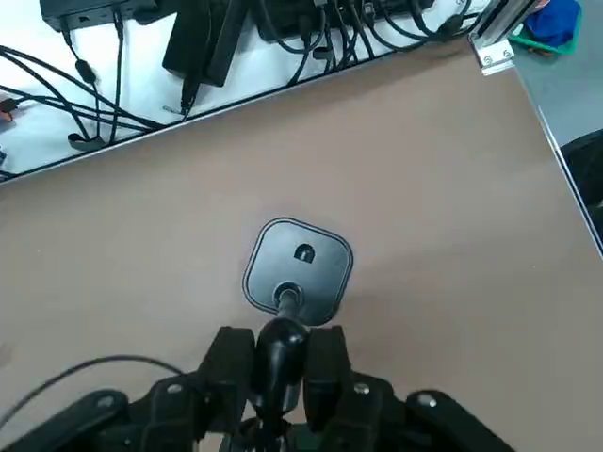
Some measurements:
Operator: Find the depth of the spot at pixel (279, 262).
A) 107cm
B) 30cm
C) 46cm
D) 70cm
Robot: C)
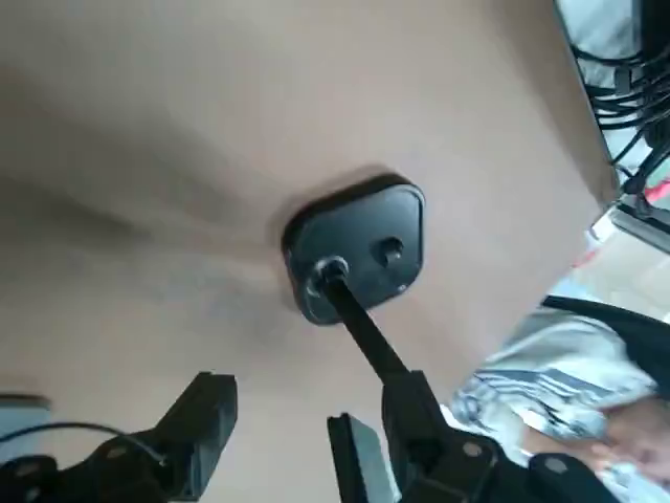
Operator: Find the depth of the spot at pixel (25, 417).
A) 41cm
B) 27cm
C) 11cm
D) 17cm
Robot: B)
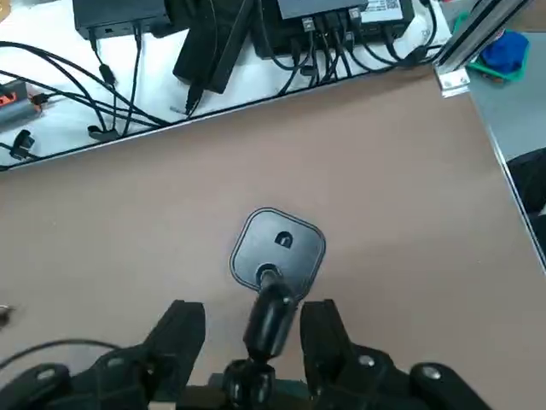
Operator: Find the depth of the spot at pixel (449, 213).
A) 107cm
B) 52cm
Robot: B)
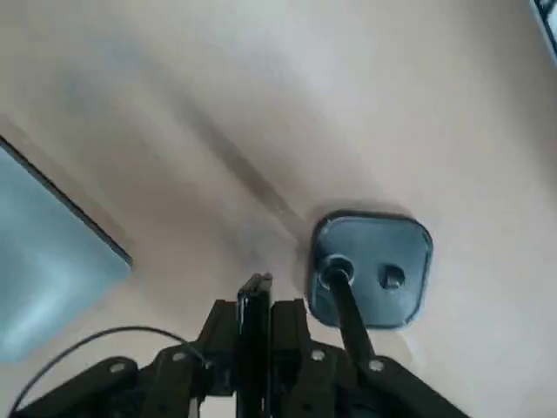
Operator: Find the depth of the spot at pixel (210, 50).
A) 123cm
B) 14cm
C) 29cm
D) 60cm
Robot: C)
